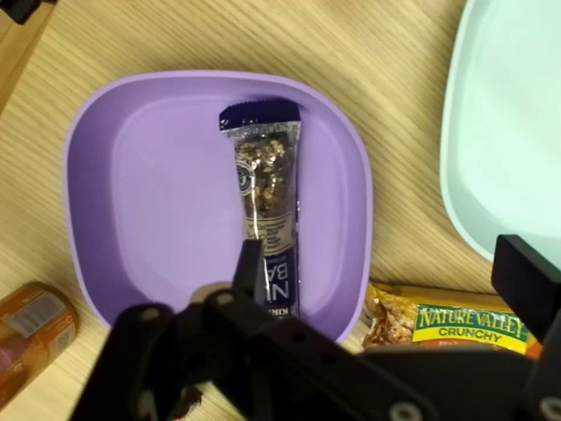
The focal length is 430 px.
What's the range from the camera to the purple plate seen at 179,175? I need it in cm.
The estimated depth of the purple plate seen at 179,175 from the camera is 27.7 centimetres.

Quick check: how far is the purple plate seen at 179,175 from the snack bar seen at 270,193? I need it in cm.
Going straight from the purple plate seen at 179,175 to the snack bar seen at 270,193 covers 6.9 centimetres.

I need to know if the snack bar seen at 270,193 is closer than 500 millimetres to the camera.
yes

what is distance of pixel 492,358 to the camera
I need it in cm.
The camera sees pixel 492,358 at a depth of 8.9 centimetres.

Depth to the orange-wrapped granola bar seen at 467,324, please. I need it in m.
The distance from the camera to the orange-wrapped granola bar seen at 467,324 is 0.252 metres.

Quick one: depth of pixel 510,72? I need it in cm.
Pixel 510,72 appears at a camera distance of 22.6 centimetres.

